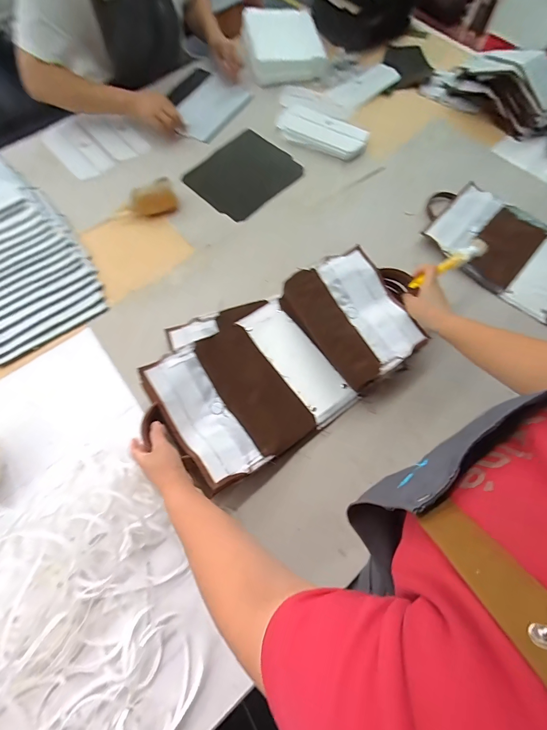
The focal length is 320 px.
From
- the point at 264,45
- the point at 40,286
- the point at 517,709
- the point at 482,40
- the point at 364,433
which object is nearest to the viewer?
the point at 517,709

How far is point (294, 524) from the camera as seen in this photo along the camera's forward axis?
1.749ft

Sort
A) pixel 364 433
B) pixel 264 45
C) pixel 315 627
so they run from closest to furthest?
pixel 315 627, pixel 364 433, pixel 264 45

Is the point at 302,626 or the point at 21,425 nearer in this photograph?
the point at 302,626

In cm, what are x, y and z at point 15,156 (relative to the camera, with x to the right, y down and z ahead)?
(-65.3, -52.9, 82.2)

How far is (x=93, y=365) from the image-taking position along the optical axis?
64.1cm

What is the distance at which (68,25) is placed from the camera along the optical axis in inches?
29.27

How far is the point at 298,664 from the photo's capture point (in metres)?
0.196

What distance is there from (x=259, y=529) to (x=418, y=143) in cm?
97.1

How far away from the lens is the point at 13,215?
0.756 metres

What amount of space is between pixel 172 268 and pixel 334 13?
0.875 metres

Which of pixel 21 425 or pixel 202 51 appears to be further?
pixel 202 51

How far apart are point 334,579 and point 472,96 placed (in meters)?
1.148

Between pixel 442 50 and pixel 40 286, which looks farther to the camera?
pixel 442 50

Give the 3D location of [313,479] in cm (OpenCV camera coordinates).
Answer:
(7.0, 19.9, 56.1)

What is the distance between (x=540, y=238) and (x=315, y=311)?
1.854 ft

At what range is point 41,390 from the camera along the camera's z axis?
627 mm

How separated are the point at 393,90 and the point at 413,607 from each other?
121.8 centimetres

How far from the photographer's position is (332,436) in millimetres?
576

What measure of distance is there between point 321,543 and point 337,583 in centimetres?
5.6

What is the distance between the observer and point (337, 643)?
0.184 meters

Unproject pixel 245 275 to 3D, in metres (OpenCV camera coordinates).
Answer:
(-0.062, -0.198, 0.715)

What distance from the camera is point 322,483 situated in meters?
0.558
